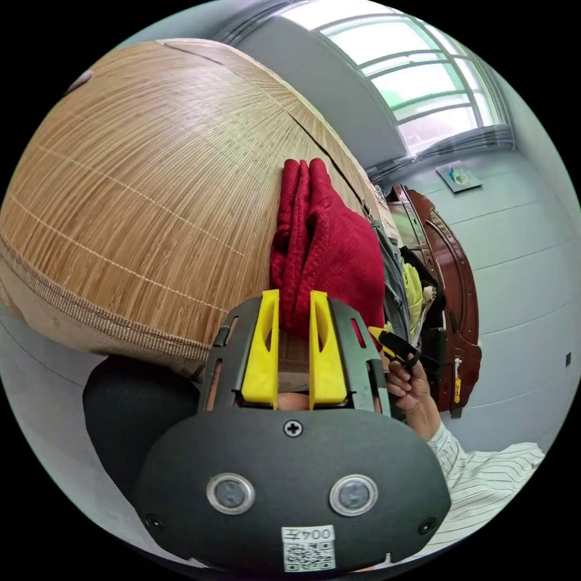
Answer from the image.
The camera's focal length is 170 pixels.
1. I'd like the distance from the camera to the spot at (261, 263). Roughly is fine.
Maybe 23 centimetres.
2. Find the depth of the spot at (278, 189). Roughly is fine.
Somewhere near 30 centimetres.
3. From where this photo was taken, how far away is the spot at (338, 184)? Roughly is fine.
It's roughly 61 centimetres from the lens.
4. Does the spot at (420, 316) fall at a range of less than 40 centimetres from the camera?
No.
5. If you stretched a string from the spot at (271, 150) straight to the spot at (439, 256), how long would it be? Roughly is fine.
My estimate is 186 centimetres.
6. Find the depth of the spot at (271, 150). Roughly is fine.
Close to 31 centimetres.
